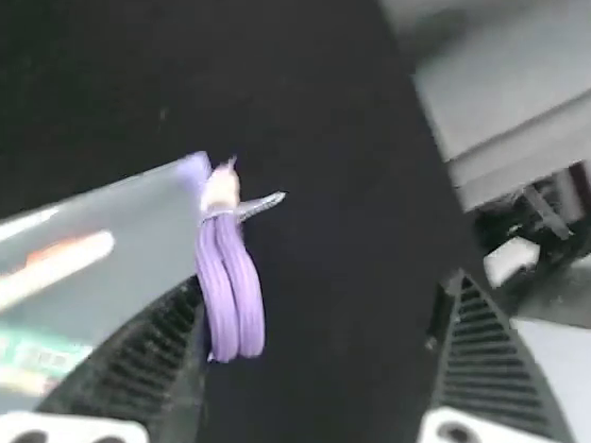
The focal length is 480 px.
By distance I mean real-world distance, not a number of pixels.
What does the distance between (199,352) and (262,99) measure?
28.6 centimetres

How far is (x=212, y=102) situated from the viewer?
34.5cm

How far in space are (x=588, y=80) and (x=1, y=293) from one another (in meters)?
0.524

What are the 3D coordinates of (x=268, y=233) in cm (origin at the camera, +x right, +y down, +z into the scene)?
(-2.0, 0.9, 35.7)

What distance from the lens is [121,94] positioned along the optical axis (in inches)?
12.35

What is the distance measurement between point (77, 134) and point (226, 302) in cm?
23.4

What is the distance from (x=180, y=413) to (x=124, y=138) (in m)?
0.254

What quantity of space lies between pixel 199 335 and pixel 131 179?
22.7 centimetres

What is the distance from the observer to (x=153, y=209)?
315 millimetres

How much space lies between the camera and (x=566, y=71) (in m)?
0.476

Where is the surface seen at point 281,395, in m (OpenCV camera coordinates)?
(-0.010, 0.123, 0.345)

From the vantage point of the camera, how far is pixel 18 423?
7.5 cm

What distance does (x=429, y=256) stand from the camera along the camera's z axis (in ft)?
1.429

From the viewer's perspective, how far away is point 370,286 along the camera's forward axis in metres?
0.402

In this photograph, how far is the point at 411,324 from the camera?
41.5cm

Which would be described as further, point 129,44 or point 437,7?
point 437,7

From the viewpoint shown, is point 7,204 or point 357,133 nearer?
point 7,204

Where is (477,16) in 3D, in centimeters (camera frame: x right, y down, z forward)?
(17.2, -19.4, 45.9)

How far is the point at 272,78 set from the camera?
0.371m

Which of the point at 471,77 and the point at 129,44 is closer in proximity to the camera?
the point at 129,44

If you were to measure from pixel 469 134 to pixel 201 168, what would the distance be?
1.043ft
